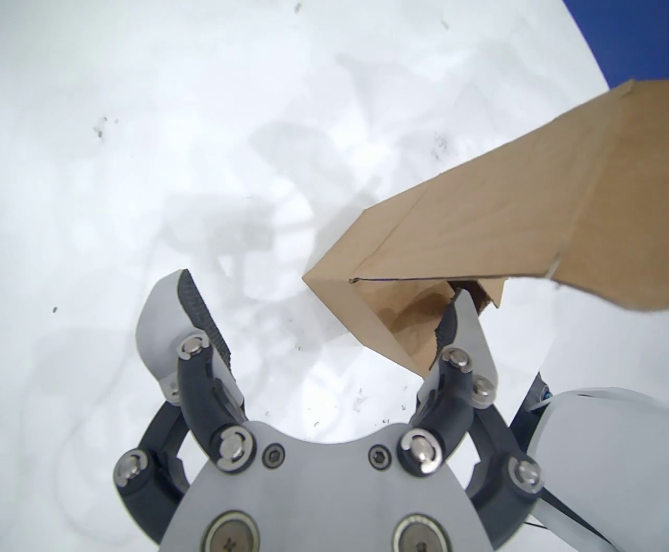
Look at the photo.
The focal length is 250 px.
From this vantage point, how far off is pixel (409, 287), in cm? 12.1 centimeters
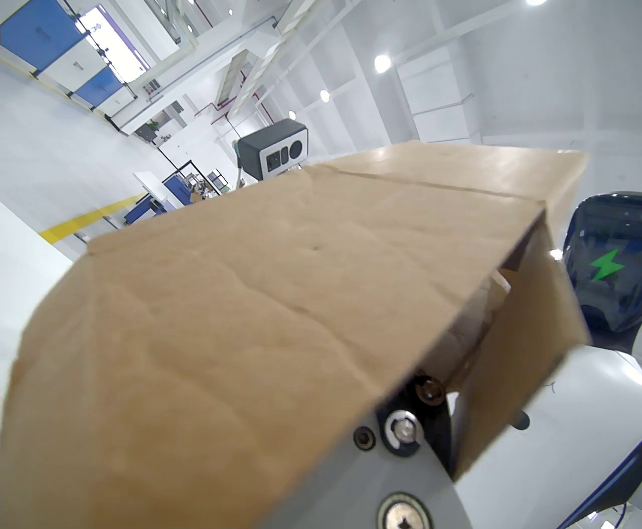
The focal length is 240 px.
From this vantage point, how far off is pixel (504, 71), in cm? 256.4 centimeters
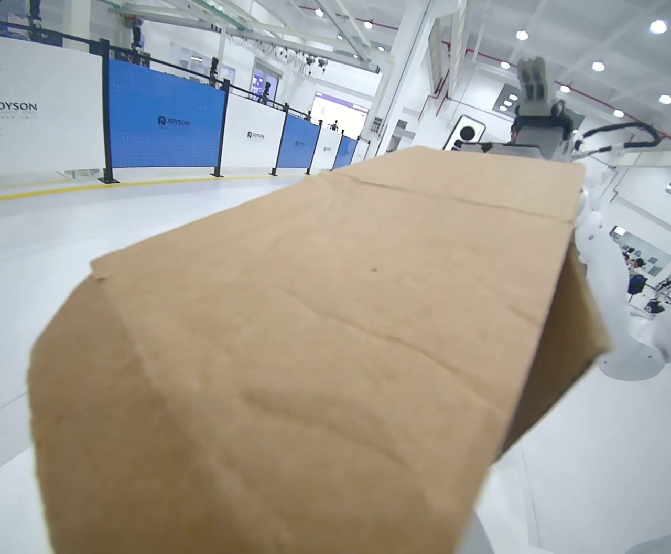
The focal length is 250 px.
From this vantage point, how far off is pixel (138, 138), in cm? 247.0 centimeters
